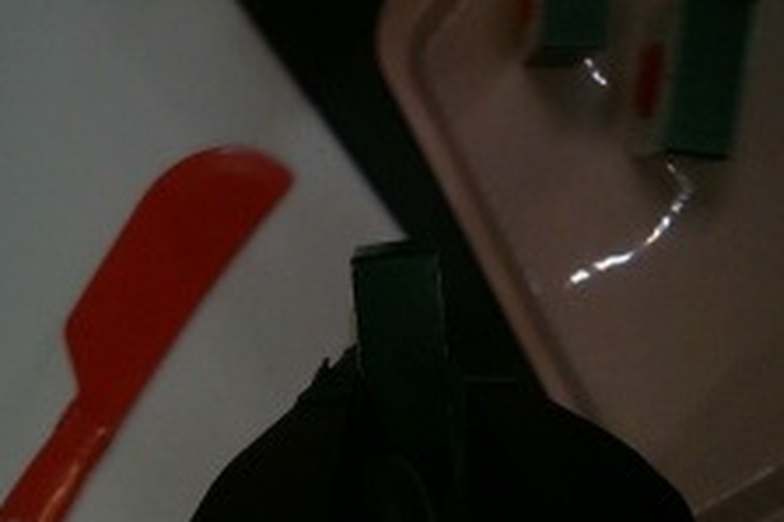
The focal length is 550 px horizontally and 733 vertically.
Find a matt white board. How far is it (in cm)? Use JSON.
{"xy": [68, 106], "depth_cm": 21.6}
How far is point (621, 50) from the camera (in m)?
0.196
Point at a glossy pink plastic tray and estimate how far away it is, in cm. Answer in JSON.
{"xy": [540, 194], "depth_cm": 20.6}
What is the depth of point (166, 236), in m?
0.220
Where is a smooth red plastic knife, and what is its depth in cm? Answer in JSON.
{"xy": [145, 327], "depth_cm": 22.8}
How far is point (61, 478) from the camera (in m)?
0.243
